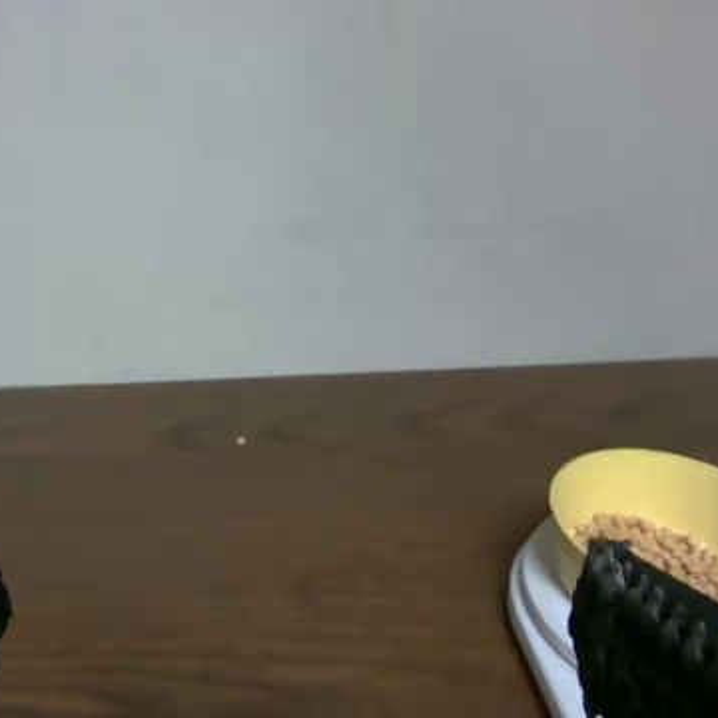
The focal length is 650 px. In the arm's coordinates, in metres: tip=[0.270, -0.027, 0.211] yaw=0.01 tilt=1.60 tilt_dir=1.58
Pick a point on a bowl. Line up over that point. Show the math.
Bowl: at (685, 523)
Spot straight below the gripper: below the picture
Offset right in the picture ≈ 0.221 m
Offset up in the picture ≈ 0.216 m
Picture right, in the arm's axes = (cos(yaw), sin(yaw)) = (cos(0.01), sin(0.01)) = (1.000, 0.010)
Picture up, in the arm's axes = (-sin(yaw), cos(yaw)) = (-0.010, 1.000)
Move = offset right * picture right + offset up * picture up = 0.221 * (1.000, 0.010) + 0.216 * (-0.010, 1.000) = (0.219, 0.218) m
Goal = tip + move = (0.270, -0.027) + (0.219, 0.218) = (0.489, 0.191) m
Distance to move = sqrt(0.219^2 + 0.218^2) = 0.309 m
Lined up to begin with (within 0.02 m)? 0.309 >= 0.02, so no
